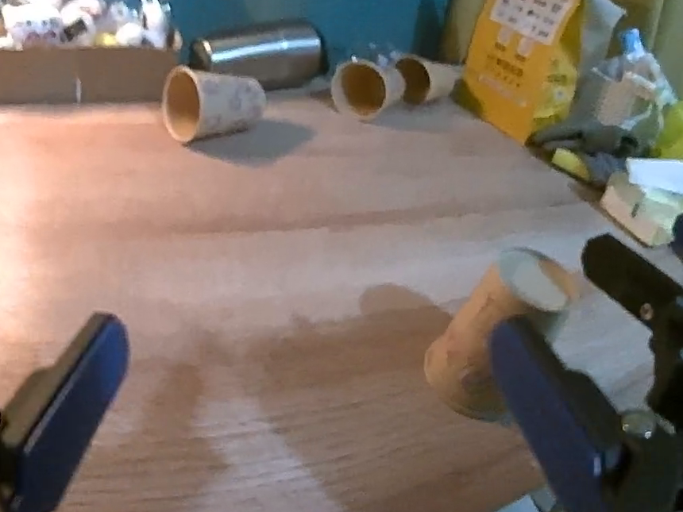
The physical width of the paper cup @ (204, 105) comes out to 5.9 cm.
The distance from the paper cup @ (204, 105) to the cardboard box @ (45, 72) is 18.9 cm.
The estimated length of the paper cup @ (204, 105) is 9.9 cm.
